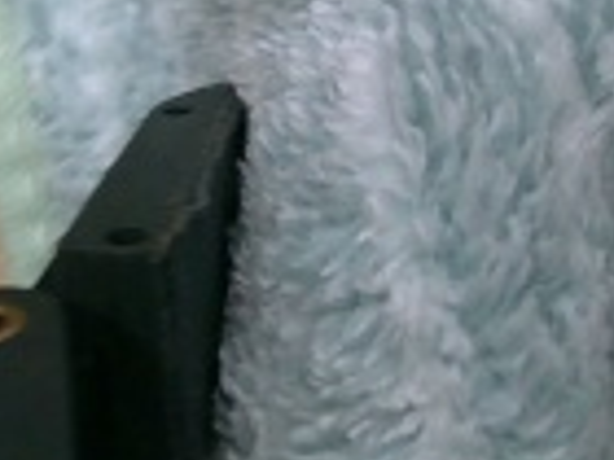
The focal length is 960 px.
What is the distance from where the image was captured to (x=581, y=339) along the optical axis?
84 mm

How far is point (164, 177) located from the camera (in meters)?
0.084

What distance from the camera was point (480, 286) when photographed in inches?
3.34

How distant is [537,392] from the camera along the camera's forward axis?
0.275ft

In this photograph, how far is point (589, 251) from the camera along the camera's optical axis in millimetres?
85

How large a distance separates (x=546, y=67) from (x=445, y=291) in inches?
0.87

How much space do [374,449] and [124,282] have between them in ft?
0.087

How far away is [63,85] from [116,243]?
4.5 centimetres

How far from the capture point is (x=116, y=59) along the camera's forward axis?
0.375ft

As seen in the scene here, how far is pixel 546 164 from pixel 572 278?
0.41 inches

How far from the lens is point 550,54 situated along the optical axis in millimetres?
84

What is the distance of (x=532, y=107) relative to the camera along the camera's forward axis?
84 mm

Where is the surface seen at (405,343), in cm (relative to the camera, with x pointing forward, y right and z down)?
(8.5, 0.9, 1.0)

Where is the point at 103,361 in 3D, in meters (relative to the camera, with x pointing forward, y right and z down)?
(0.075, -0.015, 0.010)

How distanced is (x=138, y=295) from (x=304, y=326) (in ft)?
0.060

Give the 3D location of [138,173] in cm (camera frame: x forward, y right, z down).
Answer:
(8.6, -1.5, -0.5)

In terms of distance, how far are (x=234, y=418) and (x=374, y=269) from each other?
0.70 inches

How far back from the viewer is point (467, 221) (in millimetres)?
85
